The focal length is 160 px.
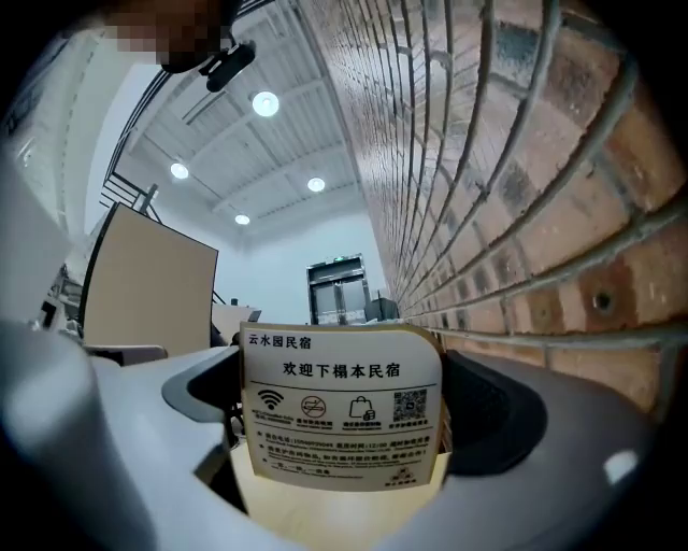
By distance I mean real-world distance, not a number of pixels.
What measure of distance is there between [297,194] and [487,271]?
6732mm

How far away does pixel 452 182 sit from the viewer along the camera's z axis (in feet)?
0.722

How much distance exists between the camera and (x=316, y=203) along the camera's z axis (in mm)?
6089

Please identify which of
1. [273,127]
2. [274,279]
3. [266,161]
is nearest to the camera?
[273,127]

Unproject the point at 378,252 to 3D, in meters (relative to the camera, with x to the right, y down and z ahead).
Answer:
(1.012, -0.565, 4.479)

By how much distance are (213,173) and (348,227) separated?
194.78 inches

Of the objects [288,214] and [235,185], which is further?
[288,214]

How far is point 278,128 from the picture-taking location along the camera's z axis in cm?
340.9

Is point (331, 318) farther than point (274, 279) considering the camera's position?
No

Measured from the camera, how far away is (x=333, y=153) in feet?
14.347

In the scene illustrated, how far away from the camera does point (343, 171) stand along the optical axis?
5272 mm

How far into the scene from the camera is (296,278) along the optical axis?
5.335 metres

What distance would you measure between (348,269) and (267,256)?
326.7cm

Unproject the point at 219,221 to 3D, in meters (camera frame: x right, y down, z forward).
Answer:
(-4.785, -1.990, 5.251)

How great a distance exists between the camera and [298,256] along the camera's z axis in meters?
5.572

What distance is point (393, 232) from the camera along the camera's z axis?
998mm

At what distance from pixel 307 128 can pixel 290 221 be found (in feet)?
11.154
